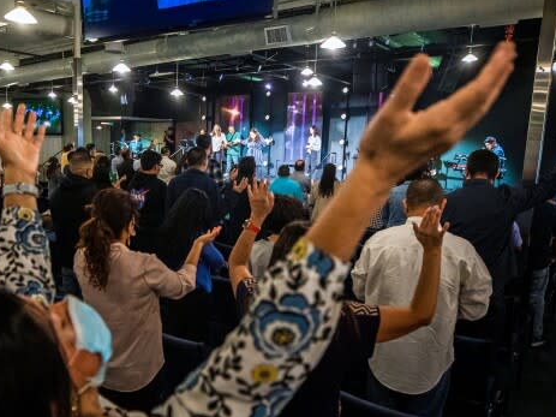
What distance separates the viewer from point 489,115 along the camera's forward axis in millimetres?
12252

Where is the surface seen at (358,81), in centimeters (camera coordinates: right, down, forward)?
(213, -355, 1359)

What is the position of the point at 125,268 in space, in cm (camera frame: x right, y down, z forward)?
(-70, 27, 202)

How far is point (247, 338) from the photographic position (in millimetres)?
629

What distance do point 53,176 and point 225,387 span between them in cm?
757

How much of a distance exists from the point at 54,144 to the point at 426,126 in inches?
830

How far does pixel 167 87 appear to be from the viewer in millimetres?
16505

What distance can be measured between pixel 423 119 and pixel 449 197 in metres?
2.96

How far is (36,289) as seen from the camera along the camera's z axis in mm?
1021

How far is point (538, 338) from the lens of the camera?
15.5ft

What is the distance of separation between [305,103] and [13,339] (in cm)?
1539

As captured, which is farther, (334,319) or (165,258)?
(165,258)

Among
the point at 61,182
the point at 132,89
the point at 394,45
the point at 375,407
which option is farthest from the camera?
the point at 132,89

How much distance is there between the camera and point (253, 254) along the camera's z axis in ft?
8.61

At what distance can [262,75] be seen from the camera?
14894mm

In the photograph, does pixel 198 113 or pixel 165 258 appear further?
pixel 198 113

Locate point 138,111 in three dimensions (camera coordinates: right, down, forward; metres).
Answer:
(-5.22, -3.61, 16.60)

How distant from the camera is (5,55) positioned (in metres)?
11.3

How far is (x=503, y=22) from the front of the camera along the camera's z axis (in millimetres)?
5906

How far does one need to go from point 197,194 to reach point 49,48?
1056cm

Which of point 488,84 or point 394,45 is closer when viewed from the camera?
point 488,84

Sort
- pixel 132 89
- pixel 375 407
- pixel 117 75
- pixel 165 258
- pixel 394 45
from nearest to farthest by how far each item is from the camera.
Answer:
pixel 375 407 < pixel 165 258 < pixel 394 45 < pixel 117 75 < pixel 132 89

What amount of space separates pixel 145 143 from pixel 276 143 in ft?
16.5
